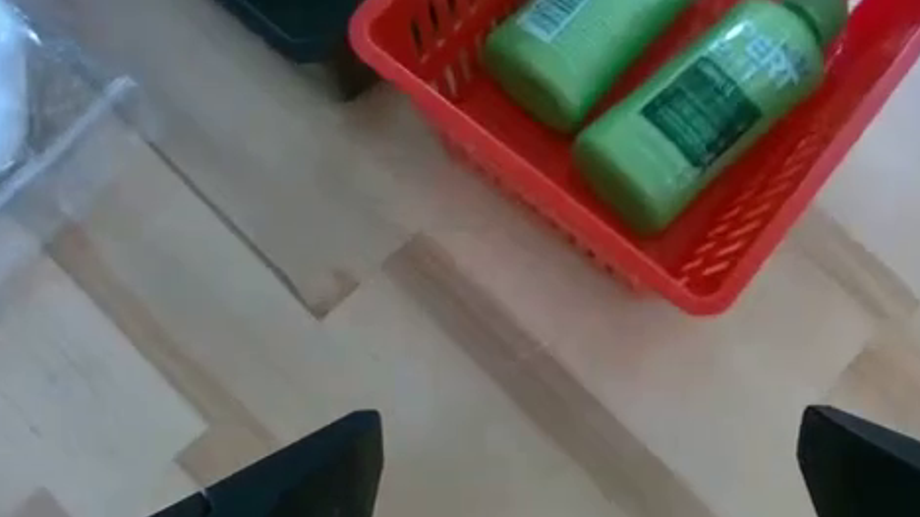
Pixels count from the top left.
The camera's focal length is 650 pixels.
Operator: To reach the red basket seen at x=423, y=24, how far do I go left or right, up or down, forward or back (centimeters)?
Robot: Left 4.2 cm, up 7.3 cm and forward 9.2 cm
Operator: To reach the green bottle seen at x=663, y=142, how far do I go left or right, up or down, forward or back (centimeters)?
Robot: Right 2.4 cm, up 4.3 cm and forward 9.6 cm
